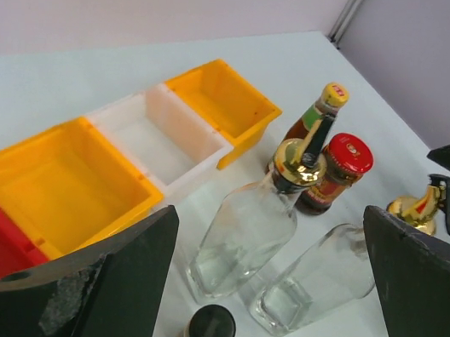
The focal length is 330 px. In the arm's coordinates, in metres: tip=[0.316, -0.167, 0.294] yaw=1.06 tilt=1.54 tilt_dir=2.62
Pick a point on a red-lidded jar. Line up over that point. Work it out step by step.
Red-lidded jar: pixel (349, 156)
Where the gripper would land: (194, 318)
Error right in the picture ≈ 0.168 m
Error up in the picture ≈ 0.212 m
Picture right, in the arm's axes = (cos(yaw), sin(yaw)) = (cos(1.06), sin(1.06)) = (0.489, 0.872)
Picture up, in the arm's axes = (-sin(yaw), cos(yaw)) = (-0.872, 0.489)
Move = error right × picture right + error up × picture up = 0.168 × (0.489, 0.872) + 0.212 × (-0.872, 0.489) = (-0.103, 0.250) m
Goal = tip + move = (0.316, -0.167) + (-0.103, 0.250) = (0.213, 0.083) m
Length of the move = √((-0.103)² + 0.250²) = 0.270 m
Lined up before the move (within 0.02 m)? 0.270 ≥ 0.02, so no
